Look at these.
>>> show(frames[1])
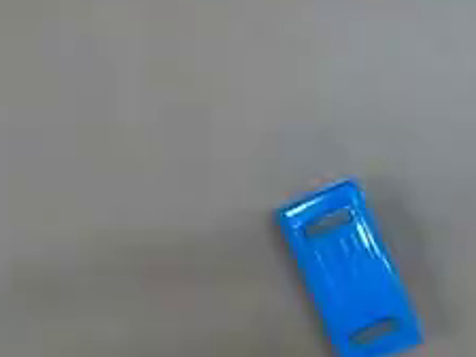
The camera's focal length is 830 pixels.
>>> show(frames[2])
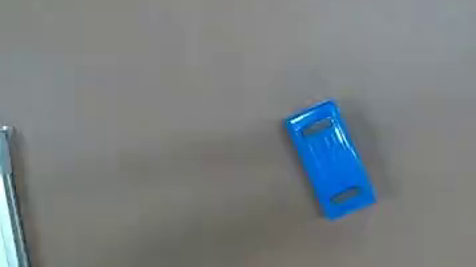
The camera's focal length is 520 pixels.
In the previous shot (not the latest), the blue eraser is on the right.
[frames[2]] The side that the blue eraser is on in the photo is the right.
